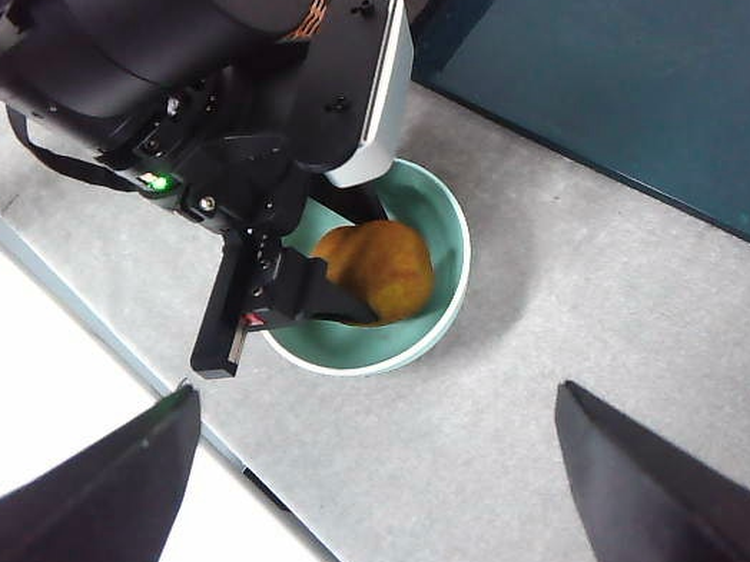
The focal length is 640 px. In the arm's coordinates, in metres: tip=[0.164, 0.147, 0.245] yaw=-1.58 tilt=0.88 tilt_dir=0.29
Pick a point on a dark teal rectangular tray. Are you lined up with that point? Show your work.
Dark teal rectangular tray: pixel (654, 50)
Spot straight below the gripper: (528, 504)
Gap right in the image: about 0.098 m
Gap up in the image: about 0.245 m
Image right, in the arm's axes = (cos(yaw), sin(yaw)) = (cos(-1.58), sin(-1.58)) = (-0.009, -1.000)
Image up, in the arm's axes = (-sin(yaw), cos(yaw)) = (1.000, -0.009)
Move = gap right * image right + gap up * image up = 0.098 * (-0.009, -1.000) + 0.245 * (1.000, -0.009) = (0.244, -0.100) m
New position = tip + move = (0.164, 0.147) + (0.244, -0.100) = (0.408, 0.047) m
Length of the move = sqrt(0.244^2 + (-0.100)^2) = 0.264 m
Lined up (within 0.02 m)? 0.264 >= 0.02, so no
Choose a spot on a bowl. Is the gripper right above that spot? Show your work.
Bowl: pixel (329, 348)
Spot straight below the gripper: (528, 504)
Gap right in the image: about -0.093 m
Gap up in the image: about 0.076 m
Image right, in the arm's axes = (cos(yaw), sin(yaw)) = (cos(-1.58), sin(-1.58)) = (-0.009, -1.000)
Image up, in the arm's axes = (-sin(yaw), cos(yaw)) = (1.000, -0.009)
Move = gap right * image right + gap up * image up = -0.093 * (-0.009, -1.000) + 0.076 * (1.000, -0.009) = (0.077, 0.092) m
New position = tip + move = (0.164, 0.147) + (0.077, 0.092) = (0.241, 0.239) m
Length of the move = sqrt(0.077^2 + 0.092^2) = 0.120 m
Lined up (within 0.02 m)? 0.120 >= 0.02, so no
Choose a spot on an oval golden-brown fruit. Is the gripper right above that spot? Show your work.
Oval golden-brown fruit: pixel (377, 259)
Spot straight below the gripper: (528, 504)
Gap right in the image: about -0.055 m
Gap up in the image: about 0.108 m
Image right, in the arm's axes = (cos(yaw), sin(yaw)) = (cos(-1.58), sin(-1.58)) = (-0.009, -1.000)
Image up, in the arm's axes = (-sin(yaw), cos(yaw)) = (1.000, -0.009)
Move = gap right * image right + gap up * image up = -0.055 * (-0.009, -1.000) + 0.108 * (1.000, -0.009) = (0.108, 0.054) m
New position = tip + move = (0.164, 0.147) + (0.108, 0.054) = (0.272, 0.201) m
Length of the move = sqrt(0.108^2 + 0.054^2) = 0.121 m
Lined up (within 0.02 m)? 0.121 >= 0.02, so no
